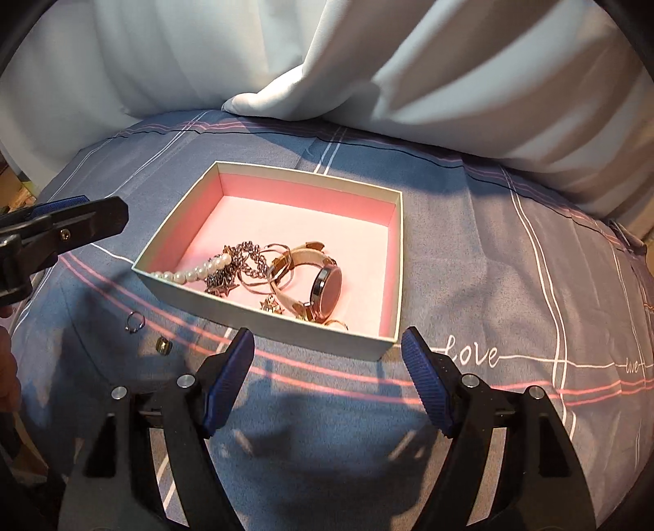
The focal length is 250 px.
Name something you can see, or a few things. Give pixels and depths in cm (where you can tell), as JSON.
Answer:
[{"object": "polished rose-gold watch", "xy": [327, 294], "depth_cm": 18.2}, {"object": "shallow rectangular card box", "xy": [262, 325], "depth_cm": 16.1}, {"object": "glossy white pearl strand", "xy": [192, 273]}, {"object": "rough-linked dull metal chain", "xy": [249, 262]}]

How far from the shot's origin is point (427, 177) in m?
0.311

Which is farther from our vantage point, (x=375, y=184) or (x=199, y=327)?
(x=375, y=184)

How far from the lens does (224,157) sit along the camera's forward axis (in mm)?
319

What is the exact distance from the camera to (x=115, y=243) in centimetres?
21.9

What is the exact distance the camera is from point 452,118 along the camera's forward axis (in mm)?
258

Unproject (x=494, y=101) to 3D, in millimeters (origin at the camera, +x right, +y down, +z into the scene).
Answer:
(210, -204, 213)

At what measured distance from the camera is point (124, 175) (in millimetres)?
309

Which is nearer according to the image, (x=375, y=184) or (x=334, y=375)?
(x=334, y=375)

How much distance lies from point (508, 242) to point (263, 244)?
0.932 ft

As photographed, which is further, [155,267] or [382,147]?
[382,147]

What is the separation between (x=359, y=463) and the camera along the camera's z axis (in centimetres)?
12.7

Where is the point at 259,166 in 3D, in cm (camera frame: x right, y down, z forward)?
(-6.7, -9.8, 23.4)

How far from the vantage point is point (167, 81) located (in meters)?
0.338

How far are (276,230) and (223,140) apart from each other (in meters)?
0.238

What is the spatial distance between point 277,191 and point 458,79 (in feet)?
0.856

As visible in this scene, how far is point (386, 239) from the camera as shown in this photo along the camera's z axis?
0.824 ft

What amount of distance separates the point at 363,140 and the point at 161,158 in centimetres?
33.8
